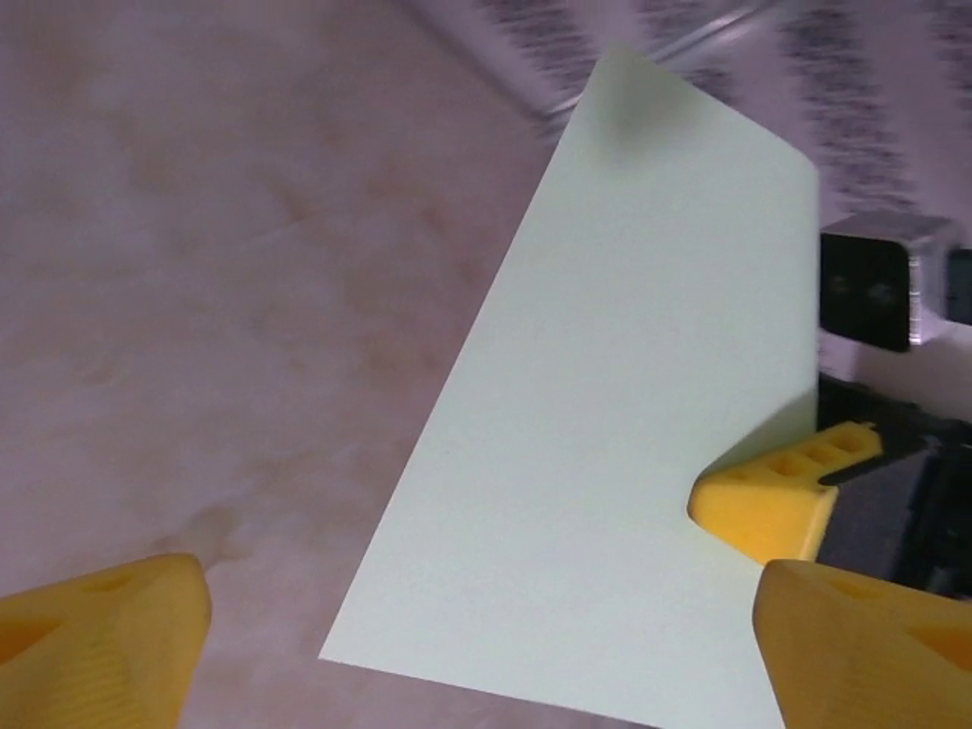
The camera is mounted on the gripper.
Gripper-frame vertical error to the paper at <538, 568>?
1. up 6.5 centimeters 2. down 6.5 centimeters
2.
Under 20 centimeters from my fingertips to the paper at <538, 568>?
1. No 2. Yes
2.
